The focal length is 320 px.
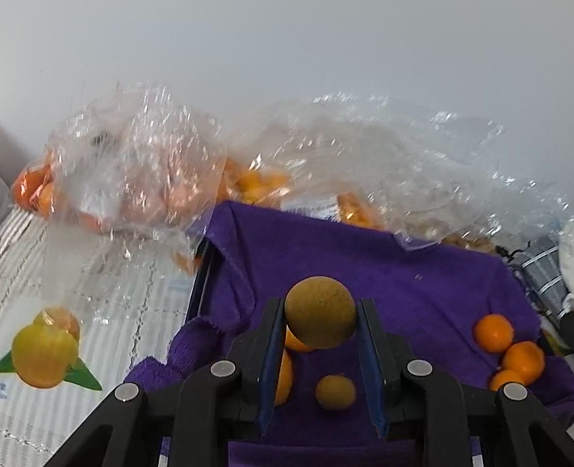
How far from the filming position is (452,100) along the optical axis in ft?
1.141

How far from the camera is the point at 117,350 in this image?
0.185 m

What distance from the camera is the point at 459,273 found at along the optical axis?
0.314 metres

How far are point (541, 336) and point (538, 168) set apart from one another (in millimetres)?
333

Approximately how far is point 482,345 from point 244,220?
246 mm

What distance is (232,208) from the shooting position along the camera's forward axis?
0.280 meters

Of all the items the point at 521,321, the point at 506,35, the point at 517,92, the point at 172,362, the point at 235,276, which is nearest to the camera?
the point at 172,362

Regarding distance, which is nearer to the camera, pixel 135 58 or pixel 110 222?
pixel 110 222

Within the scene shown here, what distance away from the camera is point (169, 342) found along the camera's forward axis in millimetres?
204

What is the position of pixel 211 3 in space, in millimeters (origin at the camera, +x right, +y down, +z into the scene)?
(-87, -241, 270)

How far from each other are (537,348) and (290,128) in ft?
1.080

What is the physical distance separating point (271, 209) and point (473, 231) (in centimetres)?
22.4

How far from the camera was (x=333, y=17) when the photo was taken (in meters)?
0.287

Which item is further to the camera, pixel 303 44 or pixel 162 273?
pixel 303 44

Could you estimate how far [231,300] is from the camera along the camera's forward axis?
222 mm

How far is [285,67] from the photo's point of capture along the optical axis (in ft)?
1.039

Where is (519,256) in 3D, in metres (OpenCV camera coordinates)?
(0.319, 0.034, 0.357)

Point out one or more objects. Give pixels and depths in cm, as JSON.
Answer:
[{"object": "small green fruit", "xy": [335, 392], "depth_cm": 17.9}, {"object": "round brown-green fruit", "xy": [321, 311], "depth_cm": 10.8}, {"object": "purple towel", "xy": [408, 281], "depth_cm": 30.3}]
